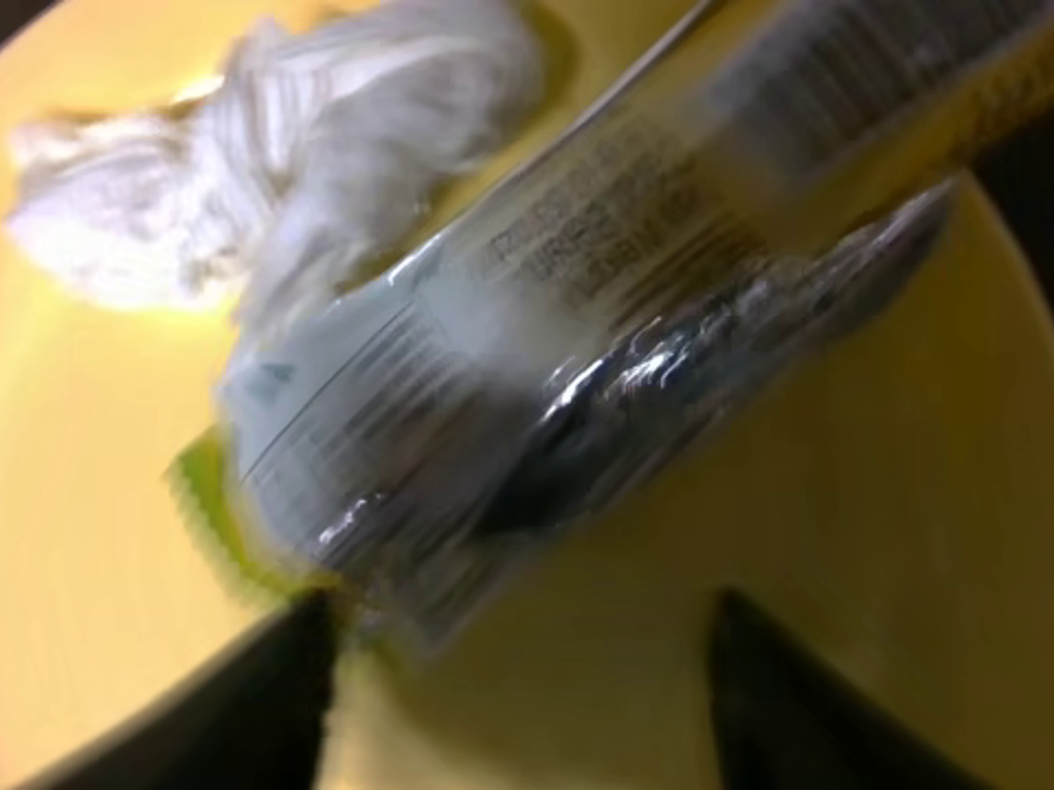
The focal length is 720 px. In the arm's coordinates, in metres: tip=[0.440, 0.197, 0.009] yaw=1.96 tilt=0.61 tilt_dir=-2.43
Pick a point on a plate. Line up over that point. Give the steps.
Plate: at (888, 501)
Spot straight below the gripper: (527, 638)
Offset right in the image ≈ 0.048 m
Offset up in the image ≈ 0.020 m
Image right, in the arm's axes = (cos(yaw), sin(yaw)) = (cos(1.96), sin(1.96)) = (-0.379, 0.925)
Image up, in the arm's axes = (-sin(yaw), cos(yaw)) = (-0.925, -0.379)
Move = offset right · image right + offset up · image up = 0.048 · (-0.379, 0.925) + 0.020 · (-0.925, -0.379) = (-0.037, 0.037) m
Target = tip + move = (0.440, 0.197) + (-0.037, 0.037) = (0.403, 0.234) m
Distance to move = √((-0.037)² + 0.037²) = 0.052 m
Lined up already (within 0.02 m)? 0.052 ≥ 0.02, so no
